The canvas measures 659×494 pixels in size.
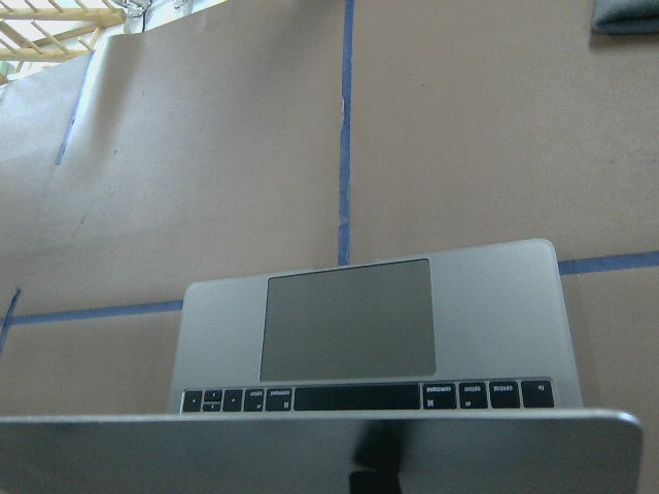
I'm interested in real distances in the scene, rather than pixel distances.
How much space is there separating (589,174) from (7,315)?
0.593m

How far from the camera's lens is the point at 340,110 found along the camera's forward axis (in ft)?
1.510

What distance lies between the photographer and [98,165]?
22.73 inches

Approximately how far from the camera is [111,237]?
1.691 feet

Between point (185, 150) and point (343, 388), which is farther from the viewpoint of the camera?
point (185, 150)

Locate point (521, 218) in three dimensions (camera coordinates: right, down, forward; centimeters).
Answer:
(13.9, -2.0, 34.8)

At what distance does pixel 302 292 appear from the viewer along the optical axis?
0.386 metres

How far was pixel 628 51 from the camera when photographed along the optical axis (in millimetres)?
367

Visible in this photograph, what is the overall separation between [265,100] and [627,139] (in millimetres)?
338

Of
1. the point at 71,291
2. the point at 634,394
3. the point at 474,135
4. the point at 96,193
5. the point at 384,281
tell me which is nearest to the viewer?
the point at 634,394

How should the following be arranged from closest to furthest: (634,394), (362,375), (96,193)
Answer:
(634,394), (362,375), (96,193)

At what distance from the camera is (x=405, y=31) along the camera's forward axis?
46.9cm

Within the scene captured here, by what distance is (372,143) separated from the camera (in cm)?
43.0

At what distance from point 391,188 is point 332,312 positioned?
0.117m

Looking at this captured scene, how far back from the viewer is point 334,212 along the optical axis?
415 mm

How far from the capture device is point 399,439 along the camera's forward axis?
0.474 ft

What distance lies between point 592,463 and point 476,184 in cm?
26.5

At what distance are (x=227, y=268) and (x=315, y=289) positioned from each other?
10.1 centimetres

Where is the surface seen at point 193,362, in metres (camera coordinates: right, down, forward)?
(-0.115, 0.098, 0.399)

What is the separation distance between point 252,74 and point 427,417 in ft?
1.565

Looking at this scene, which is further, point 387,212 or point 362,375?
point 387,212

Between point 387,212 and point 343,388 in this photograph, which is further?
point 387,212

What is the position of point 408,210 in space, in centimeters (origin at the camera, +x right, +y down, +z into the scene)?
(6.3, -2.9, 38.8)
